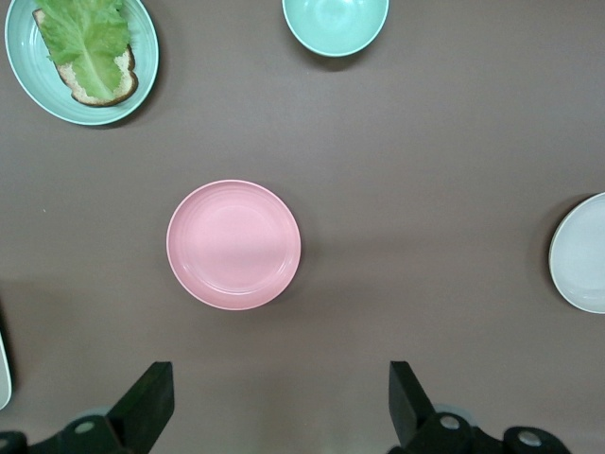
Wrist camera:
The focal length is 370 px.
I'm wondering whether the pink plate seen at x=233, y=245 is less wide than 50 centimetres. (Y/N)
Y

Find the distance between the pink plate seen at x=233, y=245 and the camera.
Somewhere near 56.0 centimetres.

